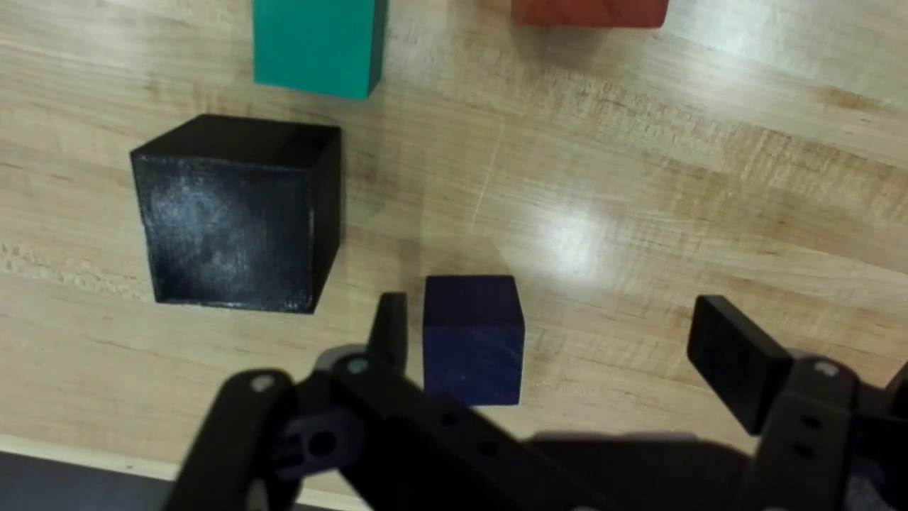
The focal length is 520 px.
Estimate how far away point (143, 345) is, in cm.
31.4
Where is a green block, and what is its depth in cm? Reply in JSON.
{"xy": [316, 36], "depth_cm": 19.2}
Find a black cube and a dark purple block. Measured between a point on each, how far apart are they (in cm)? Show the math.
Black cube: pixel (237, 176), depth ≈ 19.3 cm
Dark purple block: pixel (474, 328), depth ≈ 24.5 cm
Gap across the image ≈ 11.0 cm
Depth gap = 24.5 - 19.3 = 5.2 cm
Total distance = √(gap across the image² + depth gap²) = √(11.0² + 5.2²) = 12.2 cm
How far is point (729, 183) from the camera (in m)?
0.267
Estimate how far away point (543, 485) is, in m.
0.073
